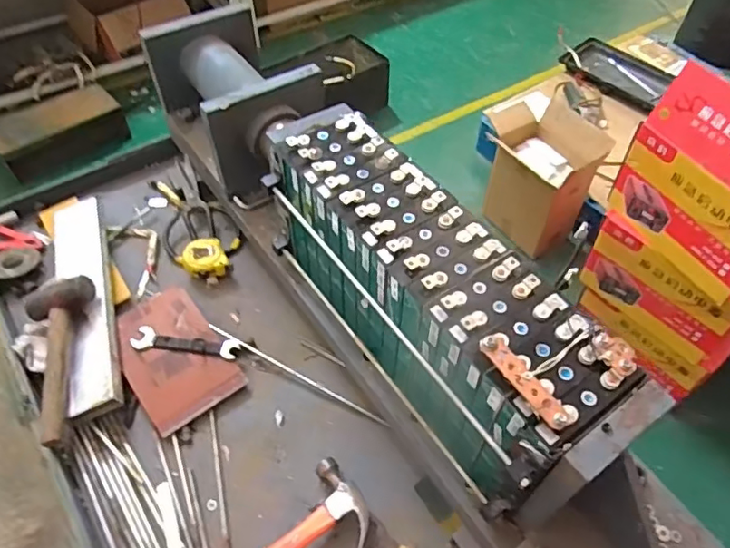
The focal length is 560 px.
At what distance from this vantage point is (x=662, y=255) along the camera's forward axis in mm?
1254

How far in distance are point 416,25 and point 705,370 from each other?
6.792 ft

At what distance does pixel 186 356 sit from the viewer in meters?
0.864

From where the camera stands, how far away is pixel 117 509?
748 mm

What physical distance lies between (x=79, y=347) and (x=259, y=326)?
10.10 inches

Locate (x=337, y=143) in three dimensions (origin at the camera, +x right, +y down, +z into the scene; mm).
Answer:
(-36, -174, 751)

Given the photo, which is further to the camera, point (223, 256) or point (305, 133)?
point (223, 256)

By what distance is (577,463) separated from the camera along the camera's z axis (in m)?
0.486

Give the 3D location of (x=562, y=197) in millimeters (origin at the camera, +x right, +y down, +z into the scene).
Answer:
(596, -231, 1659)

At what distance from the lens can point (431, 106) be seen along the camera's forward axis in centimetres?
229.7

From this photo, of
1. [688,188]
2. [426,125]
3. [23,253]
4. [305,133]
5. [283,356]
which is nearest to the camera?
[305,133]

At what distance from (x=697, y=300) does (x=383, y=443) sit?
34.66 inches

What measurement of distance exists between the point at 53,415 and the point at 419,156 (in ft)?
5.222

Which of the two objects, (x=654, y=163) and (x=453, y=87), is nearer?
(x=654, y=163)

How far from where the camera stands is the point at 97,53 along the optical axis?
2483 mm

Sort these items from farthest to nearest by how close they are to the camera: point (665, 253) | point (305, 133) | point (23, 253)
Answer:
point (665, 253)
point (23, 253)
point (305, 133)

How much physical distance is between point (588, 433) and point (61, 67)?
242.9 centimetres

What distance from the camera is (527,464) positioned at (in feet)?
1.739

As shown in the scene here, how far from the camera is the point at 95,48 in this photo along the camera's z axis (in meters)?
2.488

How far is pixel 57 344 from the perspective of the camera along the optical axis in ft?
2.702

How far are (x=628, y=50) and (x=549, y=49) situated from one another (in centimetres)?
35.9

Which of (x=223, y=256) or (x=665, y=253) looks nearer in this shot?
(x=223, y=256)

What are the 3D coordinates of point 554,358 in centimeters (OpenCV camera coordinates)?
(18.2, 8.1, 53.6)
